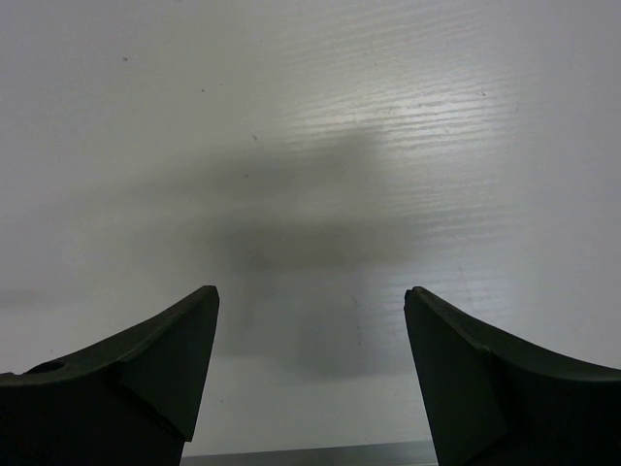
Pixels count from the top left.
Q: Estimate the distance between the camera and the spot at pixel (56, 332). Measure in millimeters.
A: About 232 mm from the camera.
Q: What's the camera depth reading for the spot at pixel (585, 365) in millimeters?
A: The spot at pixel (585, 365) sits about 73 mm away.
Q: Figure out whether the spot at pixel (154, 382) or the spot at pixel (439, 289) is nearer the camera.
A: It's the spot at pixel (154, 382).
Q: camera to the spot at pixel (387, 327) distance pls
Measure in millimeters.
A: It's roughly 212 mm from the lens.
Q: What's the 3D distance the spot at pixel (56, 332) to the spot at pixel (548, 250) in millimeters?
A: Looks like 286 mm.
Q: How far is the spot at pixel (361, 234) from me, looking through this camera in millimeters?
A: Maybe 202 mm.
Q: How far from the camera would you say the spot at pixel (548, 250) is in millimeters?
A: Close to 196 mm.
